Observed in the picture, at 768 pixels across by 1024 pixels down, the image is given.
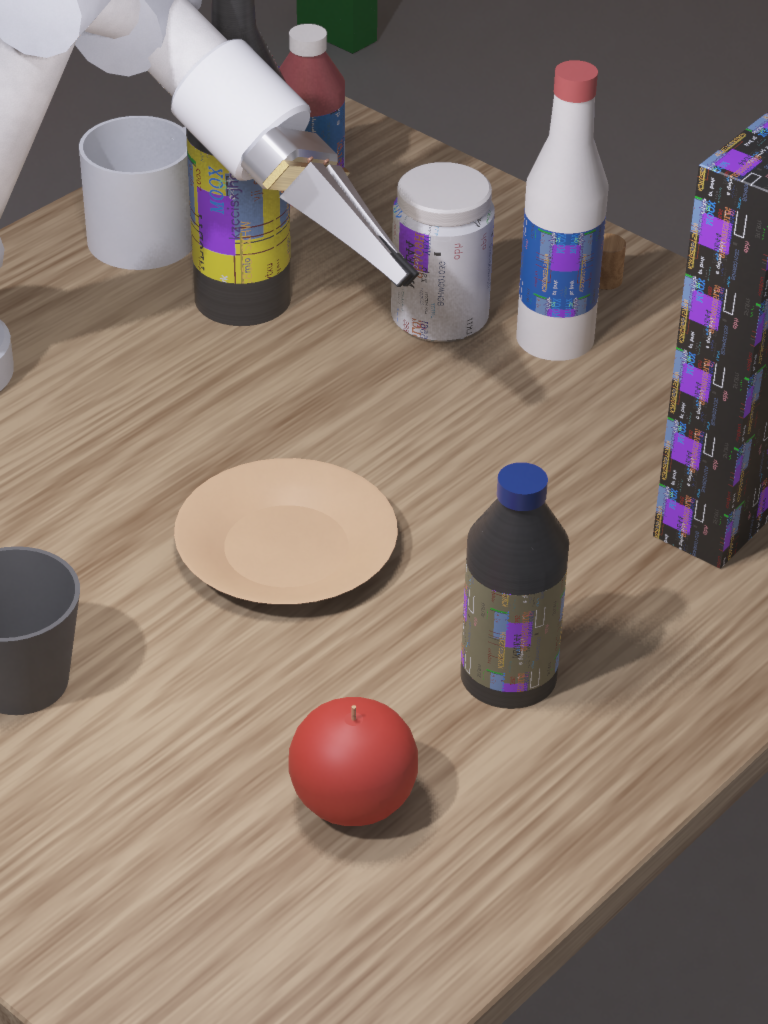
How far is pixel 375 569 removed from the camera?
1.46 meters

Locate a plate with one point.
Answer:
[285,531]

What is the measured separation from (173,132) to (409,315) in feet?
0.85

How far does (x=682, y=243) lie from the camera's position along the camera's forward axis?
3.49 m

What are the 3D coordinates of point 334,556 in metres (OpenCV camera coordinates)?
(-0.034, 0.030, 1.493)

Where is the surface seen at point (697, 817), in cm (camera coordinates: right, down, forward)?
(19.0, 18.5, 133.1)

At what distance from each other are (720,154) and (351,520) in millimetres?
366

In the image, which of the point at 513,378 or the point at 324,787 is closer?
the point at 324,787

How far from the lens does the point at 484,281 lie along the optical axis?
5.468 ft

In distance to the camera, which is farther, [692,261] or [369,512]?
[369,512]

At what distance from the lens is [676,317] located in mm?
1719

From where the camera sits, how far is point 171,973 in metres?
1.23

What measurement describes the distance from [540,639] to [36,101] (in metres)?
0.48

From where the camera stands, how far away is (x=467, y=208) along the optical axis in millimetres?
1614

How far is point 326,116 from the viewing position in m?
1.78

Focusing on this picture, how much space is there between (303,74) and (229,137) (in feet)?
1.07

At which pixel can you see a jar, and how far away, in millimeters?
(444,251), 1628 millimeters

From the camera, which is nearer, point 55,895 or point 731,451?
point 55,895

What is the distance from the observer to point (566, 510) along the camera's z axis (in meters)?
1.54
